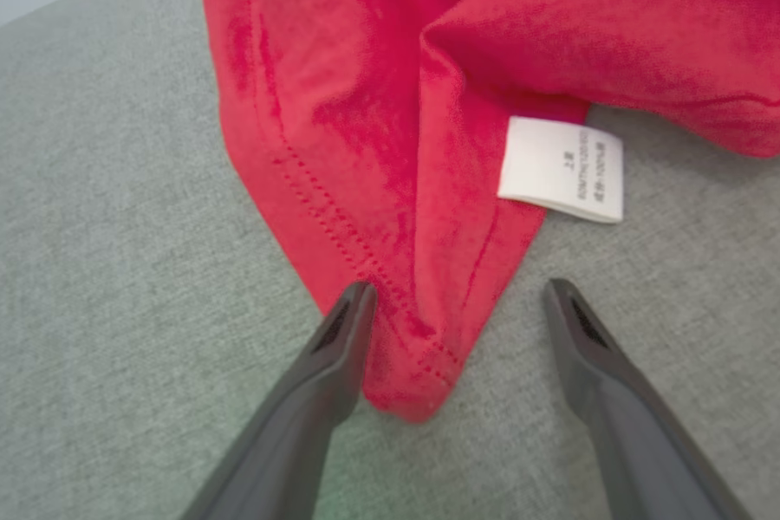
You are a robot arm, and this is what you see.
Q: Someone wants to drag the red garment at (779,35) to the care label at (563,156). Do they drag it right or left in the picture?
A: left
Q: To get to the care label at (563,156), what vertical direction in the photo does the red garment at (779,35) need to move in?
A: down
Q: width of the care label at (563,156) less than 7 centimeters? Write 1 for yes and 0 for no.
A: 1
